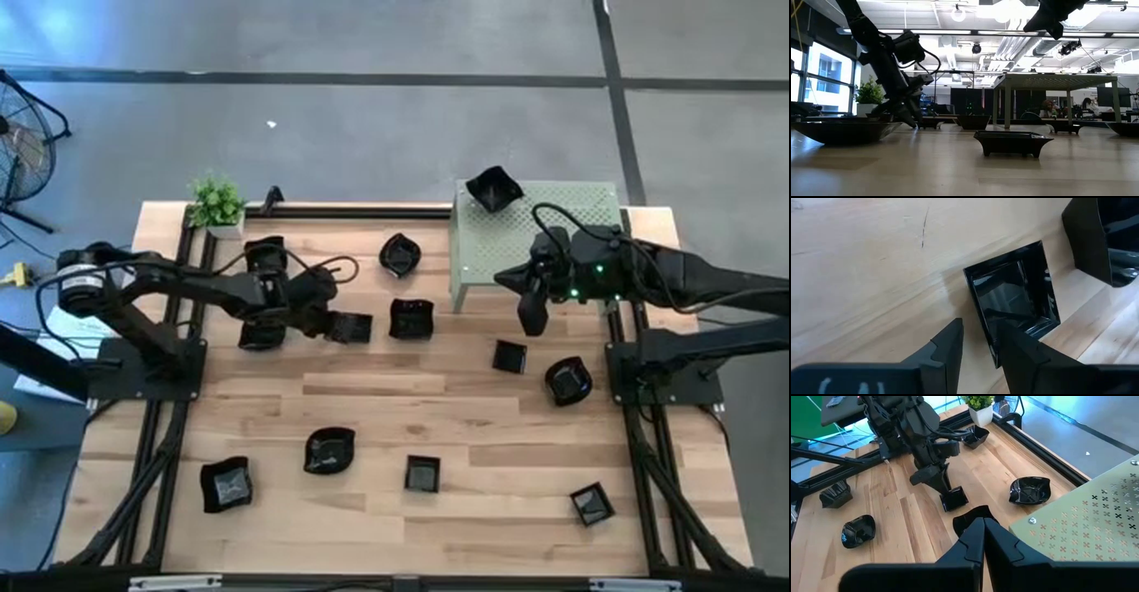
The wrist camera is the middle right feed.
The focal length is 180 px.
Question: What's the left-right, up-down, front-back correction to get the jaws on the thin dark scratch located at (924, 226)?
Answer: left: 3.2 centimeters, up: 5.9 centimeters, forward: 0.4 centimeters

